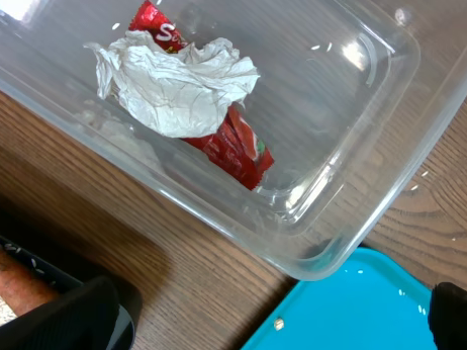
- In 3D, how far are the fingertips from the red wrapper located at x=235, y=149?
[A] 7.3 cm [B] 14.5 cm
- [B] 14.5 cm
- How far do I need to slide sideways to line up with the carrot located at x=23, y=290?
[A] 17.5 cm left [B] 17.5 cm right
- [A] 17.5 cm left
- Sideways adjustment for the white tissue located at x=178, y=90?
[A] 5.9 cm right [B] 5.9 cm left
- [B] 5.9 cm left
- how far forward must the claw go to be level with the carrot located at x=23, y=290
[A] 9.8 cm [B] 19.1 cm
- [A] 9.8 cm
